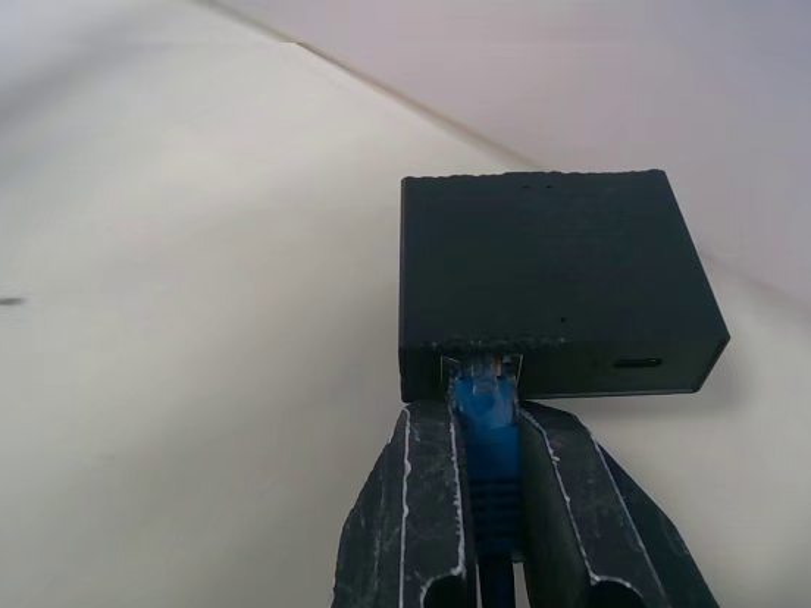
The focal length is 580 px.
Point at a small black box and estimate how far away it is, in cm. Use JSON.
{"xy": [566, 270], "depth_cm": 10.0}
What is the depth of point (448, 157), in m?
0.16
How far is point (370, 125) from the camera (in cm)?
17.4
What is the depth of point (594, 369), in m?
0.10
